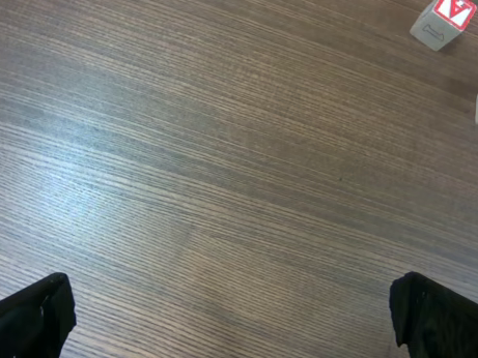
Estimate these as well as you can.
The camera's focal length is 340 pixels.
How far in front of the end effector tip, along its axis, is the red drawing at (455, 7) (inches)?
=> 8.9
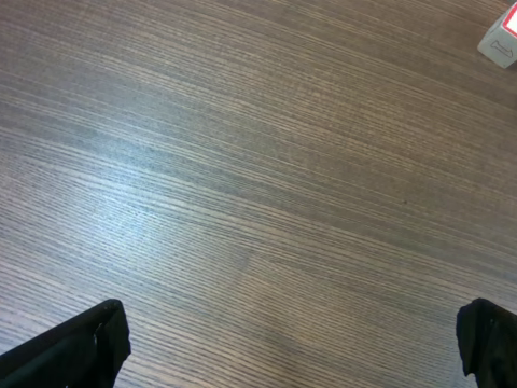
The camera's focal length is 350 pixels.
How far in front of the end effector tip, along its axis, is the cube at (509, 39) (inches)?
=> 8.8
